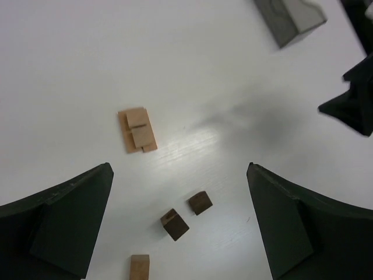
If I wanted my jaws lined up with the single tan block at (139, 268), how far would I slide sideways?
Left: 7.2 centimeters.
